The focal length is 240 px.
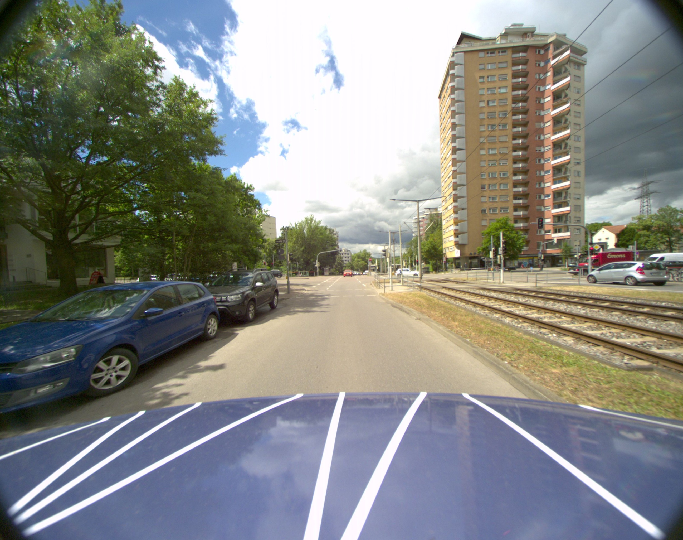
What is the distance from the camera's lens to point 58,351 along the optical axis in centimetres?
286

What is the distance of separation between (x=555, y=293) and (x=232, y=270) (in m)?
18.8

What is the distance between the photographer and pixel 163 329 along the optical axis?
4.17 meters

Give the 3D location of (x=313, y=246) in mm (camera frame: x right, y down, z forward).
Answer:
(-7655, -6729, 62065)

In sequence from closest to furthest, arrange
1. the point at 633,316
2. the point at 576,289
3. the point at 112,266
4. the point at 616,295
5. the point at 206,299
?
the point at 206,299 → the point at 633,316 → the point at 616,295 → the point at 576,289 → the point at 112,266

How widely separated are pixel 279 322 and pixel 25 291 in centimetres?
1888

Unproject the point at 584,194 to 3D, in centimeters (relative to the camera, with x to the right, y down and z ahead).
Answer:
(5850, -1896, 5816)

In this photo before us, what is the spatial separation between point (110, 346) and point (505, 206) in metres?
69.2

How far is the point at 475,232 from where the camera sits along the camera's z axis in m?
56.8

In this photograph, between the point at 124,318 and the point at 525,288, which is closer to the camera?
the point at 124,318

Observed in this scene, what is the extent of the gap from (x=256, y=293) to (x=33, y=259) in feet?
64.4

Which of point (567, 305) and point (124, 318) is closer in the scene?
point (124, 318)

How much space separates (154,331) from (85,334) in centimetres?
81

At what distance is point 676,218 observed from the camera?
242 feet

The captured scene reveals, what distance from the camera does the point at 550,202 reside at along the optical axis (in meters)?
55.5

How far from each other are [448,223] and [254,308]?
68983 mm

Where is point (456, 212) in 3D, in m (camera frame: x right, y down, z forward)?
(28.67, -15.23, 60.42)

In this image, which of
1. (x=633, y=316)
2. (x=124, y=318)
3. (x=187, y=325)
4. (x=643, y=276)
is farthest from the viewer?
(x=643, y=276)

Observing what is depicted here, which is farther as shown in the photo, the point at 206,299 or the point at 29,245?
the point at 29,245

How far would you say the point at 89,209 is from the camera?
12.7 meters

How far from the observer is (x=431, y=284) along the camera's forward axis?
20.7 m

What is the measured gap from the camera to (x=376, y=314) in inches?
342

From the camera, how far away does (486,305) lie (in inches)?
420
